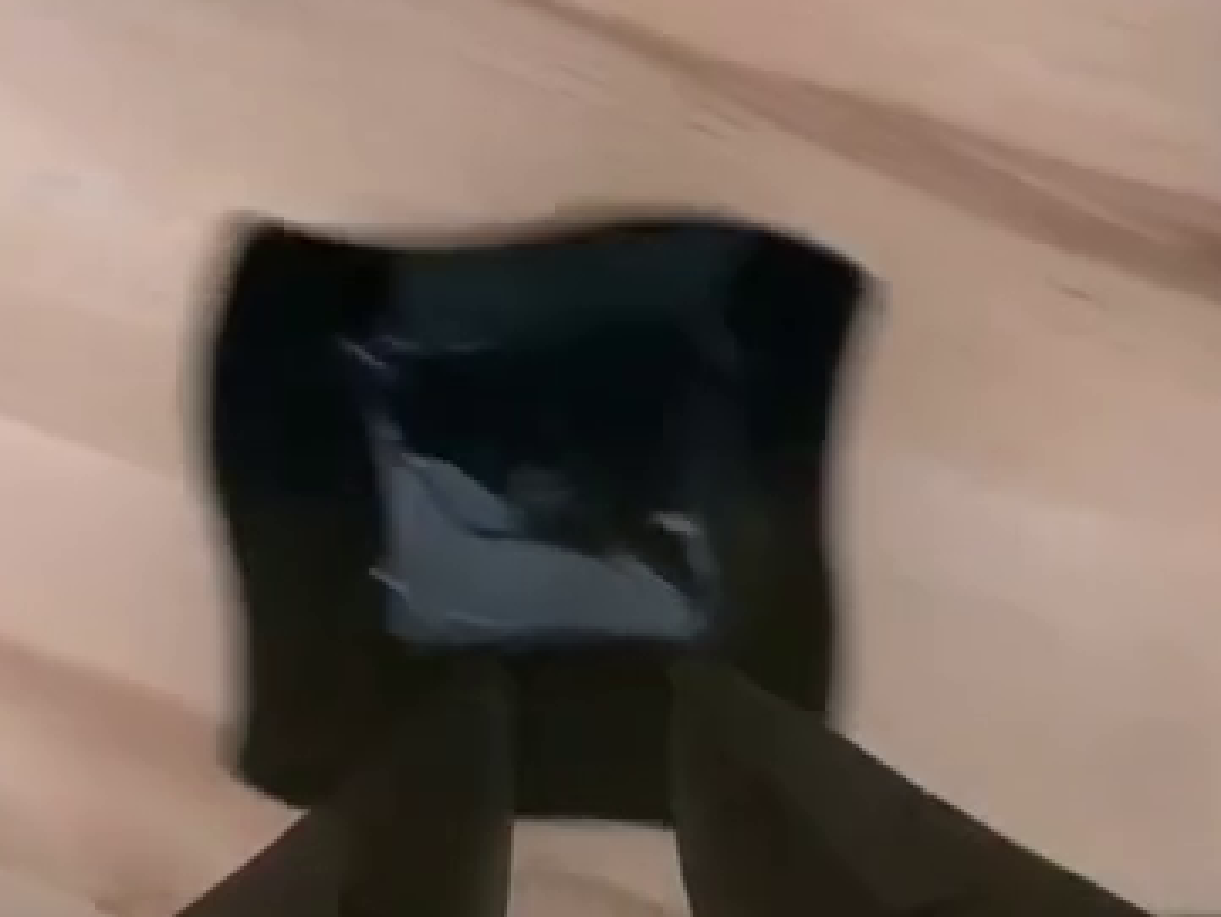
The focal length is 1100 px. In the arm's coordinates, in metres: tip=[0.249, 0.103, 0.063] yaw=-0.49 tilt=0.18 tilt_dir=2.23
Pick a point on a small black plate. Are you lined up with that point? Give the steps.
Small black plate: pixel (536, 478)
Spot straight below the gripper: (628, 506)
Error right in the image ≈ -0.015 m
Error up in the image ≈ 0.005 m
Image right, in the arm's axes = (cos(yaw), sin(yaw)) = (cos(-0.49), sin(-0.49)) = (0.882, -0.471)
Image up, in the arm's axes = (-sin(yaw), cos(yaw)) = (0.471, 0.882)
Move = error right * image right + error up * image up = -0.015 * (0.882, -0.471) + 0.005 * (0.471, 0.882) = (-0.011, 0.011) m
New position = tip + move = (0.249, 0.103) + (-0.011, 0.011) = (0.238, 0.114) m
Length of the move = sqrt((-0.011)^2 + 0.011^2) = 0.016 m
Lined up (within 0.02 m)? 0.016 < 0.02, so yes
